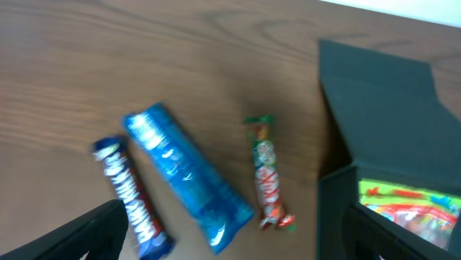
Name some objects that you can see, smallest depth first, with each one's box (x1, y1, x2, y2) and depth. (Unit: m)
1. blue foil snack bar: [94, 136, 174, 260]; 0.228 m
2. blue foil snack bar: [123, 103, 254, 254]; 0.235 m
3. black cardboard box: [317, 40, 461, 260]; 0.309 m

